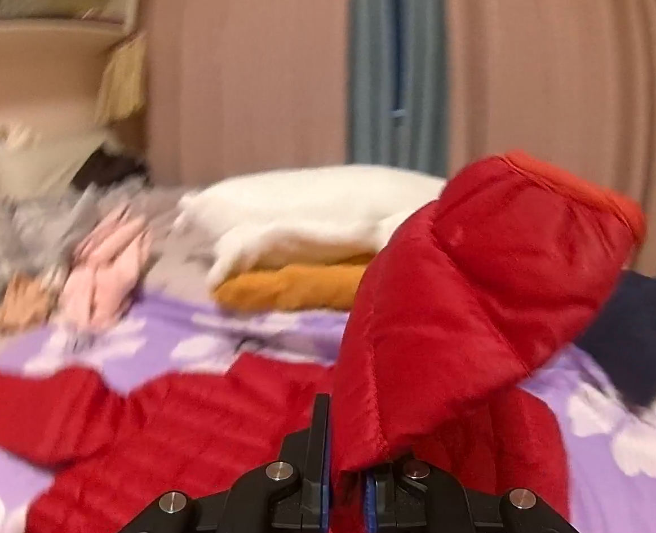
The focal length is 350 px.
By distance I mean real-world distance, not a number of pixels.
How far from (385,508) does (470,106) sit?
118.2 centimetres

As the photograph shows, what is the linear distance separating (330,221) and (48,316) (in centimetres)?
65.0

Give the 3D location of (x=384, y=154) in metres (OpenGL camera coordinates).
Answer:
(0.189, 0.391, -1.152)

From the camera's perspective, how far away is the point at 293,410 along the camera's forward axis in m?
0.334

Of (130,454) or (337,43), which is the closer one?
(130,454)

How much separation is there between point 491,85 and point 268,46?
818mm

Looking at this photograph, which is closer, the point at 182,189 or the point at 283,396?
the point at 283,396

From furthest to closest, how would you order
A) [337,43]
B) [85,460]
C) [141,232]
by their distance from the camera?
[337,43] → [141,232] → [85,460]

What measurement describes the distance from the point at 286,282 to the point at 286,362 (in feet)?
0.401

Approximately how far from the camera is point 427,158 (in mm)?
1101

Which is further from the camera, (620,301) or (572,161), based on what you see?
(572,161)

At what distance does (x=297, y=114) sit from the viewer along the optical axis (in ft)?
3.961

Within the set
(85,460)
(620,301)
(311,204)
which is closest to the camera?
(85,460)

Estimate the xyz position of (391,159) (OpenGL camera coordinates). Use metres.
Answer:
(0.215, 0.372, -1.149)

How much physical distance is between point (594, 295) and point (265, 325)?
460mm

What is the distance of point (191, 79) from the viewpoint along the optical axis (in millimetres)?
1276

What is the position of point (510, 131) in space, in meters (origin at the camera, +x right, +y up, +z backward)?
(0.584, 0.462, -0.968)

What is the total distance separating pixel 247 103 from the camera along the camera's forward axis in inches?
49.21

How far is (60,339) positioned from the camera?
0.493 meters

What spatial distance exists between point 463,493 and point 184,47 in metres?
1.704

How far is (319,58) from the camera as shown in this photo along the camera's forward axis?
1112mm

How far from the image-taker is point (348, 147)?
3.905 ft

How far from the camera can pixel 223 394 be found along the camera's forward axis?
350 millimetres
